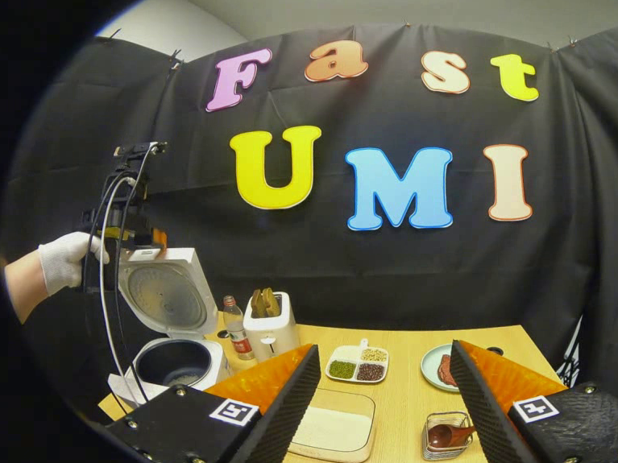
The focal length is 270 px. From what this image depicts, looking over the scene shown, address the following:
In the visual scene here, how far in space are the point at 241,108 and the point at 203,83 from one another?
27.1 centimetres

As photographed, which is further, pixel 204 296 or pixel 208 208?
pixel 208 208

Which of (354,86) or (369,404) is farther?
(354,86)

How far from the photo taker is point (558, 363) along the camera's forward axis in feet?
1.773

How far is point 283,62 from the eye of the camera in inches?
31.19

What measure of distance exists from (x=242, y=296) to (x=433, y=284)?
714 mm

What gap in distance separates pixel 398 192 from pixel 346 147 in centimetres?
23.4

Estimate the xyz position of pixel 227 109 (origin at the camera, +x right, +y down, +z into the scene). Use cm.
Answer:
(-34.2, -50.7, 85.3)

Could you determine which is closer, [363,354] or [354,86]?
[363,354]

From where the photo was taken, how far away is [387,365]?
22.01 inches

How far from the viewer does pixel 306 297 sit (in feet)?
2.987

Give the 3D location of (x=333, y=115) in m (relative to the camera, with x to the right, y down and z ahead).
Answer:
(0.059, -0.435, 0.785)

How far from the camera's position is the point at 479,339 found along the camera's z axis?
58.3 cm

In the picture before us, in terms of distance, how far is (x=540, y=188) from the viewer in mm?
612

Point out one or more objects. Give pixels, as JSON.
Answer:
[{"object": "chopstick holder", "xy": [432, 450]}]

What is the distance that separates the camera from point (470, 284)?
73.7cm

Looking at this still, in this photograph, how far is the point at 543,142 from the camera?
0.584 m

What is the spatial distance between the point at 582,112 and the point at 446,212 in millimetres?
757
